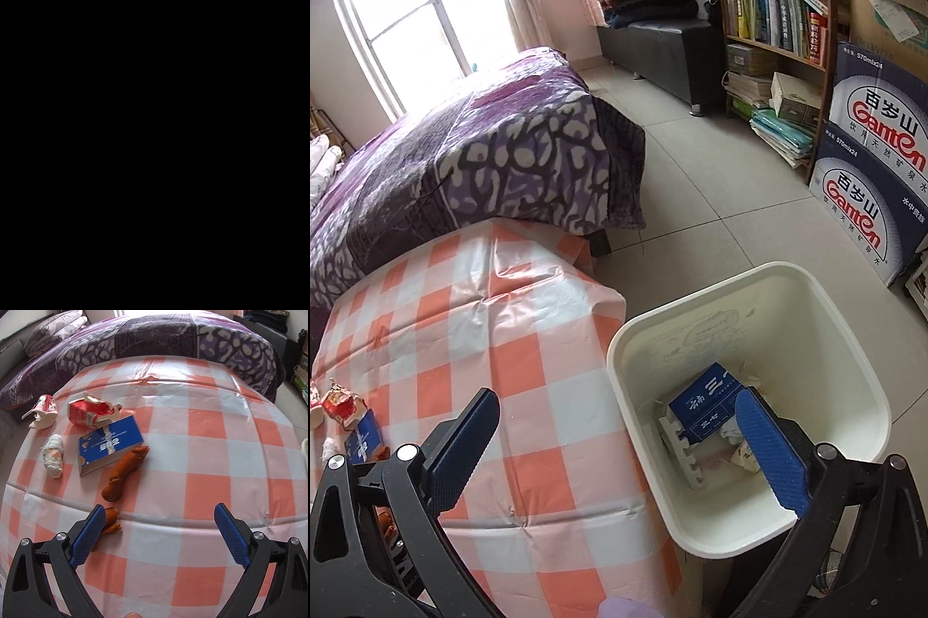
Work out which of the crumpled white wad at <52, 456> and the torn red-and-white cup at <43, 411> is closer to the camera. the crumpled white wad
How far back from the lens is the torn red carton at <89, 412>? 19.2 centimetres
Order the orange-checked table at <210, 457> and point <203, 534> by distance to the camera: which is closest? point <203, 534>
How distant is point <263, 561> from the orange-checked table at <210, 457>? 14.8 centimetres
